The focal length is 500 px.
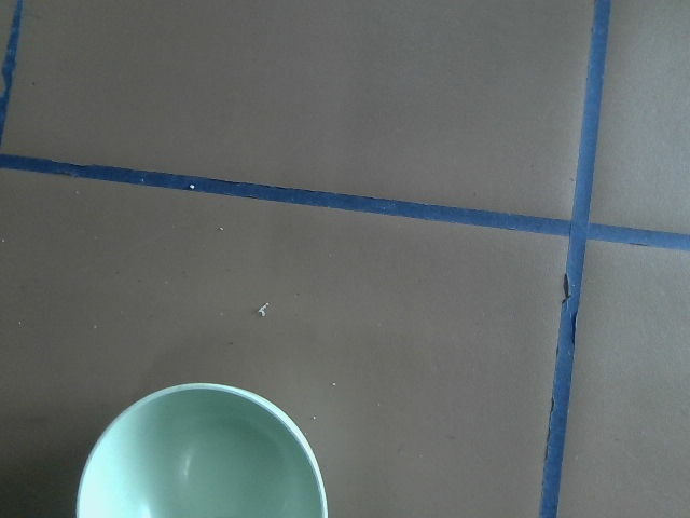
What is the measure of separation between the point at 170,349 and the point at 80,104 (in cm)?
18.1

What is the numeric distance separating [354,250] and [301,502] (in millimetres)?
153

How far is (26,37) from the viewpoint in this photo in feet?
1.16

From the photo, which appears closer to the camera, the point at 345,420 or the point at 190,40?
the point at 345,420

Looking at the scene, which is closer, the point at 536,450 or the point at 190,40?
the point at 536,450

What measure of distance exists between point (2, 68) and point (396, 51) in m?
0.28

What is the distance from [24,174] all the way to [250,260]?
0.564ft

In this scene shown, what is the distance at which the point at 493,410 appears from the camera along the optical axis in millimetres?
307

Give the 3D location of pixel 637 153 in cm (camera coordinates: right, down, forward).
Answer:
(18.2, -6.5, 31.1)

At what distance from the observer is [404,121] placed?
0.33 m

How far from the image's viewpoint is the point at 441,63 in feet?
1.07

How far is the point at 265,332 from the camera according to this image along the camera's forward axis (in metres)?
0.32

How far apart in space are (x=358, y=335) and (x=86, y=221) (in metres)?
0.20

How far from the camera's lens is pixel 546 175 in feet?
1.03

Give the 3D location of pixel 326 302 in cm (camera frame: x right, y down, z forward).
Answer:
(-1.3, 2.9, 32.1)

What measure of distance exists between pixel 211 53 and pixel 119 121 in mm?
79

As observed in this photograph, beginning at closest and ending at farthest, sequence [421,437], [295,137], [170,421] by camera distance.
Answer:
[170,421]
[421,437]
[295,137]

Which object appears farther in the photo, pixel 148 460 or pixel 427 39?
pixel 427 39

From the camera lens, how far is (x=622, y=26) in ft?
1.04

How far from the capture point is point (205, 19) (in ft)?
1.12

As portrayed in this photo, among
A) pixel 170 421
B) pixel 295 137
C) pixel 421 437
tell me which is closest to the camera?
pixel 170 421

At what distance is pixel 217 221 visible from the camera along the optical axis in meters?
0.33

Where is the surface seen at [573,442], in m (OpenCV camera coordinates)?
(0.137, 0.113, 0.302)
